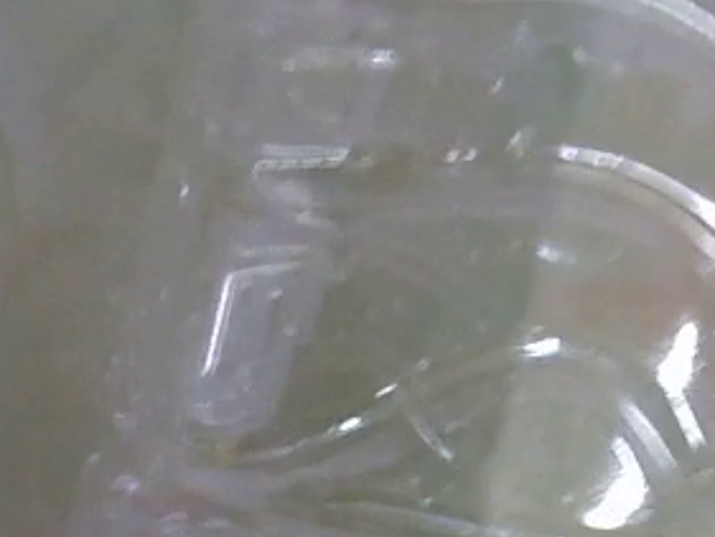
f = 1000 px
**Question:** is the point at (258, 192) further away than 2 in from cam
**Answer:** yes

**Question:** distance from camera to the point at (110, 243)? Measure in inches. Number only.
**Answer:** 5

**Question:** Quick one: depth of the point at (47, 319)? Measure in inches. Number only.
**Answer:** 5

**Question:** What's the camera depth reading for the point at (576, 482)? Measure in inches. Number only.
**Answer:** 5

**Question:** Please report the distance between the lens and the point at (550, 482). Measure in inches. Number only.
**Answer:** 5

